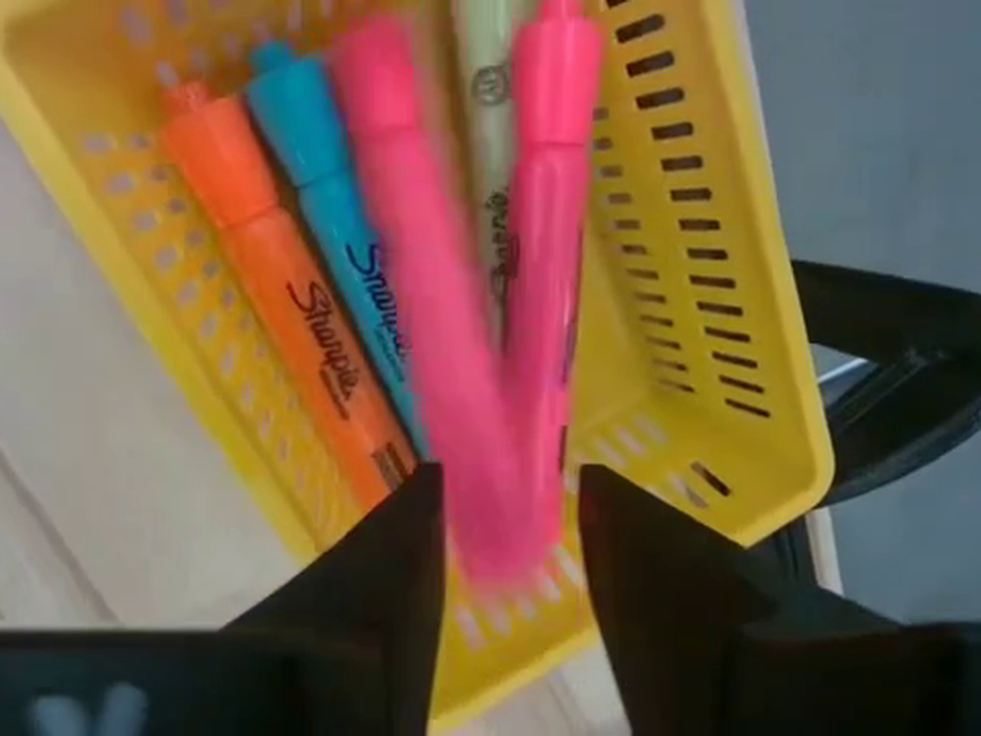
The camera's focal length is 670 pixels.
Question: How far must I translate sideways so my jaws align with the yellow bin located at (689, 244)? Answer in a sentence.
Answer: Lining my fingers up with the yellow bin located at (689, 244) takes a sideways move of 1.7 inches right.

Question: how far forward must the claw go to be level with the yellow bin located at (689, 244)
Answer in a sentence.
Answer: In the gripper's forward direction, the gap from the tips to the yellow bin located at (689, 244) measures 2.1 inches.

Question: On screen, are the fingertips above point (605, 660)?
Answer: Yes.

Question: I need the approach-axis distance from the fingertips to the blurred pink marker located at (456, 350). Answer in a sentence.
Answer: Looking down the gripper's axis, the fingertips are behind the blurred pink marker located at (456, 350) by 1.4 inches.

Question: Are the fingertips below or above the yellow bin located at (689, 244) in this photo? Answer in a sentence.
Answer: In the photo, the fingertips are below the yellow bin located at (689, 244).

